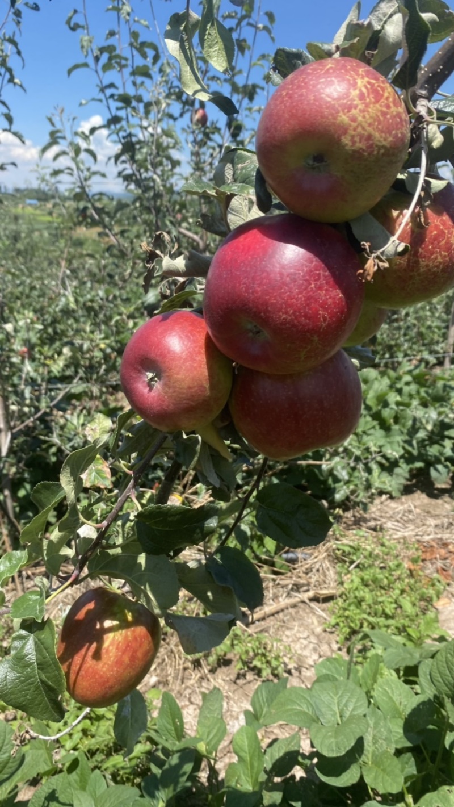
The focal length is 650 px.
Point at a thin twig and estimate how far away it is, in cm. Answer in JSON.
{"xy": [111, 515], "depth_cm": 36.9}
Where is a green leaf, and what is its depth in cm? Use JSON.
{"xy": [189, 59], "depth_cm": 35.5}
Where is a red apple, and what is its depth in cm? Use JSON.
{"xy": [333, 139], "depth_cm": 28.7}
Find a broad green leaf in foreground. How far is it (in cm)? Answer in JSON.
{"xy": [140, 576], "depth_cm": 38.9}
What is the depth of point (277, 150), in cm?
29.8
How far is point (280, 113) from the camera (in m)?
0.293
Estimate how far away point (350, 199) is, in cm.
29.7
